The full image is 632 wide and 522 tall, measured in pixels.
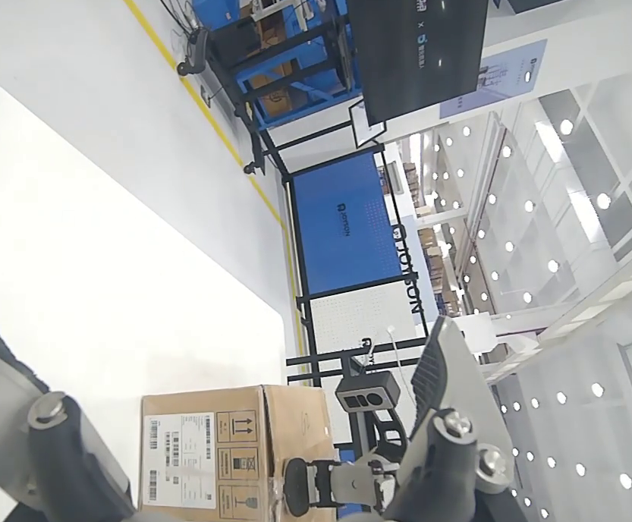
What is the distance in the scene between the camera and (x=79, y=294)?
1.156 feet

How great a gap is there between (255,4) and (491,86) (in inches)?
87.69

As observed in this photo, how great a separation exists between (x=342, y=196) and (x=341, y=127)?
73.5cm

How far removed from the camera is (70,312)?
33.6cm

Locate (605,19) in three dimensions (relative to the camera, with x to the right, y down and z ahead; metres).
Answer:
(2.338, -1.954, 3.281)

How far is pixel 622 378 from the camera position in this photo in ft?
15.750

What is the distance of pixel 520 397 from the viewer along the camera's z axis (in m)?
6.123

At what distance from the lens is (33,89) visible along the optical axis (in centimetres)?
115.3

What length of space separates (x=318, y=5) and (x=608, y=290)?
439.9 centimetres

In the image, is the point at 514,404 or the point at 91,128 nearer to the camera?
the point at 91,128

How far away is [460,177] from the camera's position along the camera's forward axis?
607.8 cm

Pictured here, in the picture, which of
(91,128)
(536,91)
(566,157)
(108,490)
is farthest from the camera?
(566,157)

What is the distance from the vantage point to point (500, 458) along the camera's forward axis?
0.266 feet

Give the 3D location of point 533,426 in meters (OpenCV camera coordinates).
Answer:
(3.473, 2.627, 5.914)

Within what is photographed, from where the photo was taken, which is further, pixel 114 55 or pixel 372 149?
pixel 372 149

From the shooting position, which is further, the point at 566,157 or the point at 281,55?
the point at 566,157

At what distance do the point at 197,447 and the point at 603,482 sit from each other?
6.458 metres

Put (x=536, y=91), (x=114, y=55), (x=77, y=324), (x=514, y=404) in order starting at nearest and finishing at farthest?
1. (x=77, y=324)
2. (x=114, y=55)
3. (x=536, y=91)
4. (x=514, y=404)

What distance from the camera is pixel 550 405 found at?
5.734 m

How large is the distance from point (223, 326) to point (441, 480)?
2.072ft

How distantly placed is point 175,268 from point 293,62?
9.704 ft

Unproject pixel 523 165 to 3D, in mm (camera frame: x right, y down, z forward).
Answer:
(2806, -1292, 5498)

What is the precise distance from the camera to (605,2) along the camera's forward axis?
3263 millimetres
